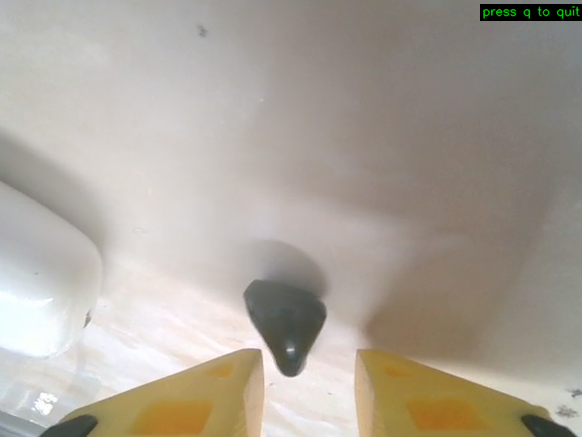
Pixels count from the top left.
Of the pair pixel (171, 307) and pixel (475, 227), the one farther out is pixel (171, 307).
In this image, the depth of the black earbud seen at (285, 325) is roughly 8.3 cm.
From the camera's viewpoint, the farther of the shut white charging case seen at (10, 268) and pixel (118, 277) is pixel (118, 277).
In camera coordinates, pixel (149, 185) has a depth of 8.1 cm.
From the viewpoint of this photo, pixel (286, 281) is 8.8 cm away.
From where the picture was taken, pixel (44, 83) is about 7.2 cm away.
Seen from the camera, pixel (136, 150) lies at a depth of 7.6 cm.
